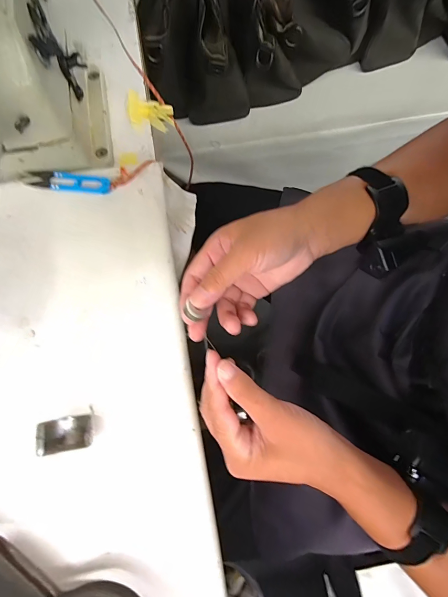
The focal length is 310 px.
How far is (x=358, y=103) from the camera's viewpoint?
0.66 meters

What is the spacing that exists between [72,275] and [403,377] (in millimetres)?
396

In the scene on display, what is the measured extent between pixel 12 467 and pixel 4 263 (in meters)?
0.21

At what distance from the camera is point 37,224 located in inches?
13.53

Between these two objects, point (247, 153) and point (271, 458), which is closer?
point (271, 458)

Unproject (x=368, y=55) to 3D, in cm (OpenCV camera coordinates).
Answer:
(30.0, -50.5, 63.9)

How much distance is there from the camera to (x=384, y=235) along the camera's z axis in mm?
302

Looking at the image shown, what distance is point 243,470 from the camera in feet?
0.80

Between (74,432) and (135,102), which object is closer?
(74,432)

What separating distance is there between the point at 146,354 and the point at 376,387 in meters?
0.27

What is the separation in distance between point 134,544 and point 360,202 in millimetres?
371

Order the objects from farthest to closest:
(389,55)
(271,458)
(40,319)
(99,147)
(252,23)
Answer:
(389,55) → (252,23) → (99,147) → (40,319) → (271,458)

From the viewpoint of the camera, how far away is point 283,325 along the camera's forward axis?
1.677 ft

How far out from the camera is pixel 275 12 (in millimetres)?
478

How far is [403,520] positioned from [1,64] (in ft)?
1.62

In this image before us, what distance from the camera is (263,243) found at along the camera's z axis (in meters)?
0.26

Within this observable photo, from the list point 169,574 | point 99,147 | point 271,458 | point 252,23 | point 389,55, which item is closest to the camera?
point 271,458

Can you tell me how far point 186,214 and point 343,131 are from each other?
17.91 inches

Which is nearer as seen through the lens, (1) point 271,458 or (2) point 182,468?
(1) point 271,458

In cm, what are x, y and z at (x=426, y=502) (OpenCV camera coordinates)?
(17.5, 17.7, 26.6)

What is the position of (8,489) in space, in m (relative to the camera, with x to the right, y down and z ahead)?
(-0.202, 0.179, 0.289)

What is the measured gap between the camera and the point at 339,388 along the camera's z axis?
1.275ft

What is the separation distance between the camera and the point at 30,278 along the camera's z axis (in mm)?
331
